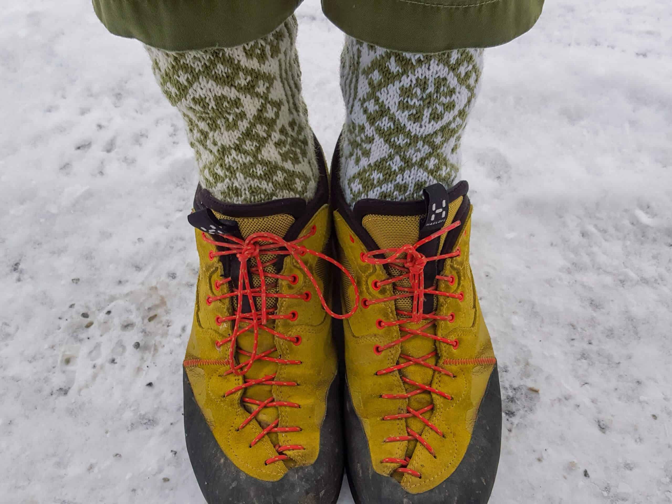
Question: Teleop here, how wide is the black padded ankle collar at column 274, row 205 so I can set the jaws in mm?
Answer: 90

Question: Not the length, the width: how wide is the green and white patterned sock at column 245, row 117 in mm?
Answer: 104

